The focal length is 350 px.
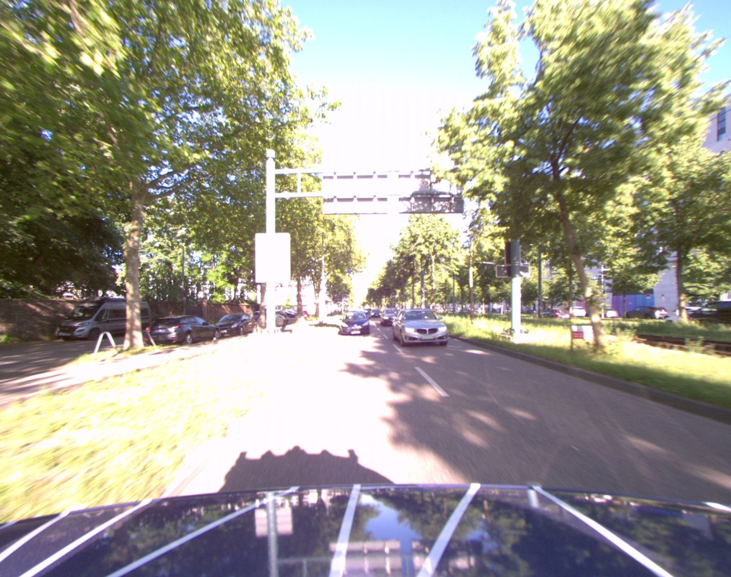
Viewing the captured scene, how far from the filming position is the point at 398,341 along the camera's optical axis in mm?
14882

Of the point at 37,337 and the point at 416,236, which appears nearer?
the point at 37,337

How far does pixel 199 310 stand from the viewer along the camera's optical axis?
3832cm

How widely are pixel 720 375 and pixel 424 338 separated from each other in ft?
28.9

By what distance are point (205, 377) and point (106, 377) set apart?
2373 mm

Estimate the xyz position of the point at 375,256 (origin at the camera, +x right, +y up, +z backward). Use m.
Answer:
(1.64, 5.84, -65.55)

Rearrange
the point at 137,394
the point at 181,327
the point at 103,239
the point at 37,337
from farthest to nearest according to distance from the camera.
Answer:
the point at 103,239 > the point at 37,337 > the point at 181,327 > the point at 137,394

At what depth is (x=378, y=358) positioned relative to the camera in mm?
11288

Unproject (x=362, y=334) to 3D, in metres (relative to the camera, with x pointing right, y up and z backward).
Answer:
(-0.27, -2.93, -21.93)

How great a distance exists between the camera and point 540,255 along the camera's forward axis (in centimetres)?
3340

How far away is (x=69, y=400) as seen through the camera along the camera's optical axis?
18.5ft

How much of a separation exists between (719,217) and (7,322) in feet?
119

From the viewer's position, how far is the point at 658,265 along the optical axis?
21044 millimetres

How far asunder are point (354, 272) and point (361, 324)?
31.8m

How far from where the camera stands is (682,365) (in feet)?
28.2

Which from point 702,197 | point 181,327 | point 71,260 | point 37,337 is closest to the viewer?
point 181,327

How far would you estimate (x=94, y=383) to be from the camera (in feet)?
23.4

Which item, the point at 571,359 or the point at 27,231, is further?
the point at 27,231

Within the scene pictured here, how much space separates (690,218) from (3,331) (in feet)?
120

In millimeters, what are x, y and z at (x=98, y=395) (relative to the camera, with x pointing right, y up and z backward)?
(-4707, -1879, -5934)

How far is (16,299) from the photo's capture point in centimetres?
2032

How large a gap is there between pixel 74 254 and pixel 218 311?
60.3 ft

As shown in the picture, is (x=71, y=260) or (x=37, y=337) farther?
(x=71, y=260)
